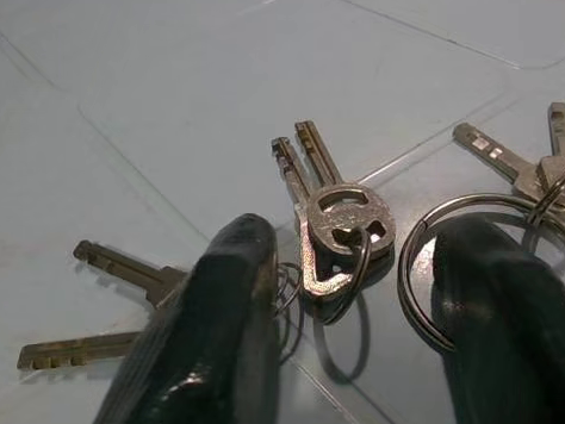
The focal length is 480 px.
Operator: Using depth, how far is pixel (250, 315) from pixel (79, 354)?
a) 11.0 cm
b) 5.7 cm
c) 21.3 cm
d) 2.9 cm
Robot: b
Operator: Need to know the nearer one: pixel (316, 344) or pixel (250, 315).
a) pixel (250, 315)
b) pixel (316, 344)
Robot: a
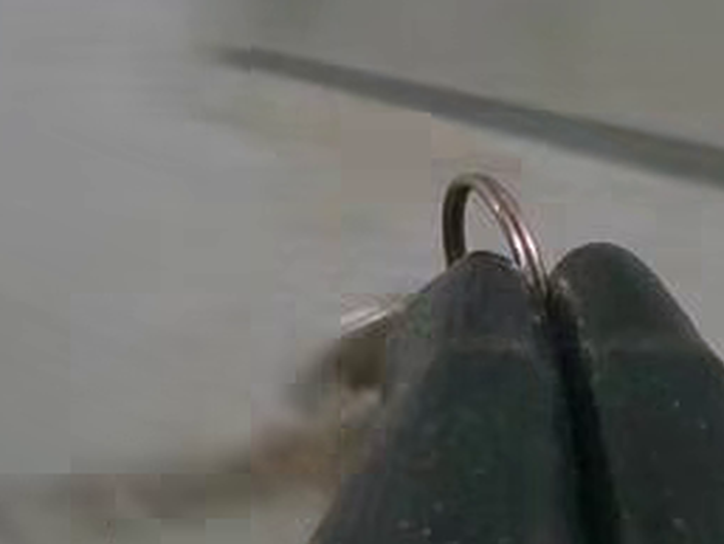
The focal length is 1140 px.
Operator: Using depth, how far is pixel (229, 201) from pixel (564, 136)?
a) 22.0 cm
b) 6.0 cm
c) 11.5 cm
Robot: c
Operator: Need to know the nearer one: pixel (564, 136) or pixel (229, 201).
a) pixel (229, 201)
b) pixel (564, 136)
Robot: b
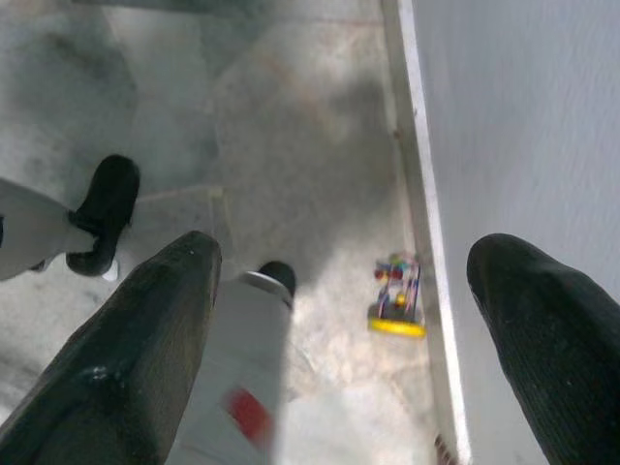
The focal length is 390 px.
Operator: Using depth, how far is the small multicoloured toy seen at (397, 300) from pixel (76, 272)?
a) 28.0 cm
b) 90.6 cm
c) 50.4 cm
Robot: c
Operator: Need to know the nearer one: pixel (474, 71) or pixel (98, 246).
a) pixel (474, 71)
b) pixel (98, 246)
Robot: a
